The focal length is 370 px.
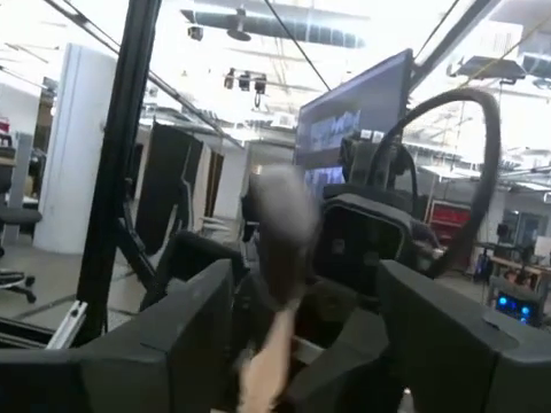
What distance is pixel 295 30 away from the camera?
381.3cm

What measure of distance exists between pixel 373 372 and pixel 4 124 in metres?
5.034

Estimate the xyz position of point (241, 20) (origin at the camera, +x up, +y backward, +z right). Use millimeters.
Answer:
(1856, -3699, -338)

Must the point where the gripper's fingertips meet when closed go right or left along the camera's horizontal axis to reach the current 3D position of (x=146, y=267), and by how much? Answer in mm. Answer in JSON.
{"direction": "left", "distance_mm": 194}

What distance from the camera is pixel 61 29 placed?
4213 mm

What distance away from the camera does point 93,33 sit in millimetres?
4133

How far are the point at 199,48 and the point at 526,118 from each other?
152.23 inches

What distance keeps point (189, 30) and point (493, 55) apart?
3.125m

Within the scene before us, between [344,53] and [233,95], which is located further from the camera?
[233,95]

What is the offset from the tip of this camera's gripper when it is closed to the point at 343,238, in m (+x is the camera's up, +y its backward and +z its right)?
(0.002, -0.088, 0.027)

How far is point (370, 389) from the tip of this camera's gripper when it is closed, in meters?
0.082

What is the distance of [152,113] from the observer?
473.3 cm

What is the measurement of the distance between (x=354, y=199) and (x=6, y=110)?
4.968m

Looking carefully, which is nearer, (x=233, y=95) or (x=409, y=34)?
(x=409, y=34)

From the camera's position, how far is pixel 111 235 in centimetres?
52.6

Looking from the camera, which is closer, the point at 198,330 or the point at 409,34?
the point at 198,330

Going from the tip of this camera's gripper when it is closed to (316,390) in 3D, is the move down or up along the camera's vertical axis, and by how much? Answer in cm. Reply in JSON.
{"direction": "down", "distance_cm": 5.3}

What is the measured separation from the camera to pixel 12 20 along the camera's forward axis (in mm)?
4144

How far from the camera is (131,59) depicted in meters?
0.517

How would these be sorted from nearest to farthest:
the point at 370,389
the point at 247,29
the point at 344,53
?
the point at 370,389 → the point at 247,29 → the point at 344,53

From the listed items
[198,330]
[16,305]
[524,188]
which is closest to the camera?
[198,330]

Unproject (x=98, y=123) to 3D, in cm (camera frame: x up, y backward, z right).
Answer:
(86.1, -381.8, -183.6)

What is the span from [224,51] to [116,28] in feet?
4.047

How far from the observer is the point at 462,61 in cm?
380.1

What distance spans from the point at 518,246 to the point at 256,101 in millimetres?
3601

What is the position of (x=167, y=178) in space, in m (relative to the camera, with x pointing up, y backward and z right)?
(0.278, -3.680, -1.075)

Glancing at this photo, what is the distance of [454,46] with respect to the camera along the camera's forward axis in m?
3.534
